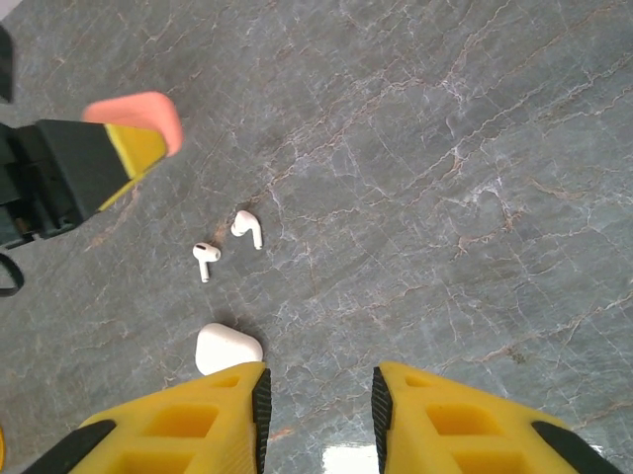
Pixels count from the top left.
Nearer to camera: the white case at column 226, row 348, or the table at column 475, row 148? The table
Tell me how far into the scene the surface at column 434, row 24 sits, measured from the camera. 24.8 cm
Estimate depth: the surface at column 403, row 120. 25.8 cm
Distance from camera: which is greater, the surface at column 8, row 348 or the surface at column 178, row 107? The surface at column 8, row 348
